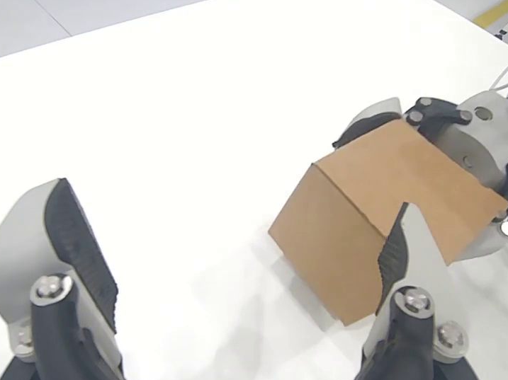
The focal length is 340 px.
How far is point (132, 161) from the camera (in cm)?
28.8
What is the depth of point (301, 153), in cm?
32.7
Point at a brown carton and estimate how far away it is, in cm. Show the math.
Location: (333, 226)
Edges: (303, 279), (448, 158)
Size in pixels = √((448 - 303)² + (279 - 158)²) = 189 px
Actual size ≈ 11.2 cm
Distance from the camera = focal length × actual size / size in pixels = 340 × 11.2 / 189 = 20.1 cm
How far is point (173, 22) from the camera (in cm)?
42.0
